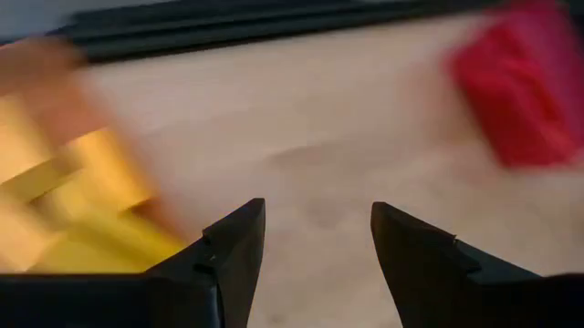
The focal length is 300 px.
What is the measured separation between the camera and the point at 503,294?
0.050m

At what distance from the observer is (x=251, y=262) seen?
83mm

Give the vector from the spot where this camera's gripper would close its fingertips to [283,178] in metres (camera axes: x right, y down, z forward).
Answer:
(-0.020, -0.009, 0.161)

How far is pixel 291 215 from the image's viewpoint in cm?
26.7

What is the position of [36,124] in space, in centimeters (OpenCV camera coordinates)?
(-16.2, -2.7, 18.4)

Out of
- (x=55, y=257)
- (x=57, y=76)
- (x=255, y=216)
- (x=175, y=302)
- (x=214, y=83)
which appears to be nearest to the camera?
(x=175, y=302)

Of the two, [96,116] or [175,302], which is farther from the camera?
[96,116]

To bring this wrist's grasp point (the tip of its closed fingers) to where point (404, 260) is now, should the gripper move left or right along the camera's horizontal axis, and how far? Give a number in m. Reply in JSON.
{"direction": "right", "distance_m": 0.021}

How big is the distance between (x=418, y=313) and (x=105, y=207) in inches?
7.74

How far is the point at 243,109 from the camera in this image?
270 millimetres

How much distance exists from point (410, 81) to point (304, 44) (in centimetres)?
12.9

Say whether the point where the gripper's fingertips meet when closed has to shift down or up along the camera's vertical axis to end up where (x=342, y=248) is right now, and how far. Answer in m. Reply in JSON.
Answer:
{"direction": "down", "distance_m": 0.057}

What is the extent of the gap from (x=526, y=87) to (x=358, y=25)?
0.213 metres

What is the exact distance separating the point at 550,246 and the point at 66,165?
0.501 metres

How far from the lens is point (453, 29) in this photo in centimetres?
36.9

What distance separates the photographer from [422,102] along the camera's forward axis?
0.335 meters

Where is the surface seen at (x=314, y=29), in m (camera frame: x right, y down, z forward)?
(0.021, -0.142, 0.304)

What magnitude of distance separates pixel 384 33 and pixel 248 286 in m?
0.335

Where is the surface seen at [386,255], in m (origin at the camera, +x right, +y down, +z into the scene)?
(0.030, 0.029, 0.096)

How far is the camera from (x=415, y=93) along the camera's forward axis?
0.334 meters

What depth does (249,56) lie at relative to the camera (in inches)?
11.04

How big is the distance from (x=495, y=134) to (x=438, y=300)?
14.14 inches

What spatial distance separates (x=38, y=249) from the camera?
0.175 m

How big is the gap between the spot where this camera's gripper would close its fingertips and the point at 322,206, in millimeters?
170

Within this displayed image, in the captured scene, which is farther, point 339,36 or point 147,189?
point 339,36

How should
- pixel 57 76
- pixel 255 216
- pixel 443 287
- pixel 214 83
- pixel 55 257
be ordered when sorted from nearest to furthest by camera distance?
pixel 443 287, pixel 255 216, pixel 55 257, pixel 57 76, pixel 214 83

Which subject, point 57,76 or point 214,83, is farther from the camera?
point 214,83
